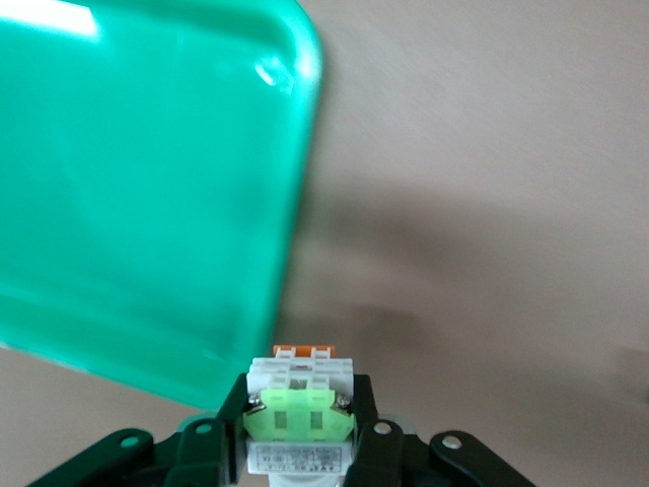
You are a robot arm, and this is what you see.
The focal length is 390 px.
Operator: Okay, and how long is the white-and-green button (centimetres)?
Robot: ~3.7 cm
